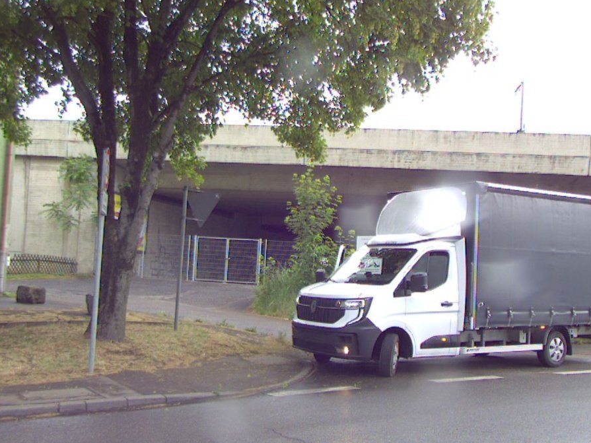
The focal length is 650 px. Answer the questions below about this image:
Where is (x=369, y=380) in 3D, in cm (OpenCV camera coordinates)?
(109, 229, 970)

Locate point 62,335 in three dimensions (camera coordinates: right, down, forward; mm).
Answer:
(-3925, 1830, 10559)

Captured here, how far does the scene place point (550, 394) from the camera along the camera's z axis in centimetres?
882

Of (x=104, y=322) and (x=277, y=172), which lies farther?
(x=277, y=172)

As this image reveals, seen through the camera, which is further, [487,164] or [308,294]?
[487,164]

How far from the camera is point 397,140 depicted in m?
30.6

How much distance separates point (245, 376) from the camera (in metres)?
9.38

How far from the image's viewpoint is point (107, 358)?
9613mm

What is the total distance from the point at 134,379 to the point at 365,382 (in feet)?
11.1

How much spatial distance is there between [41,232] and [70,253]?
1.85m

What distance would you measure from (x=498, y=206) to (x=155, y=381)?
6956mm

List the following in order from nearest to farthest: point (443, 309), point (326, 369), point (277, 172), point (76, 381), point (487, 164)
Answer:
point (76, 381), point (326, 369), point (443, 309), point (487, 164), point (277, 172)

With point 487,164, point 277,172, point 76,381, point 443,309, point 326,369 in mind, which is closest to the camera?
point 76,381

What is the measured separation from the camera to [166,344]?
10877 millimetres

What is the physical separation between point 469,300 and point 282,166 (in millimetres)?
22018

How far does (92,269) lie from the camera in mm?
9361

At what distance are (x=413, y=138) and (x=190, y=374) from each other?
2322cm

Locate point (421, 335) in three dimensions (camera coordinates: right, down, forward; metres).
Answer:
(2.12, 1.86, 11.08)

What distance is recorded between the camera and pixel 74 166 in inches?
1226

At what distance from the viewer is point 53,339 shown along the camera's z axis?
10.4 metres

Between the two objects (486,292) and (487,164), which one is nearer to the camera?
(486,292)

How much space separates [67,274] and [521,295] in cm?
2097

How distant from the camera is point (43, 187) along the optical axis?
31799 mm
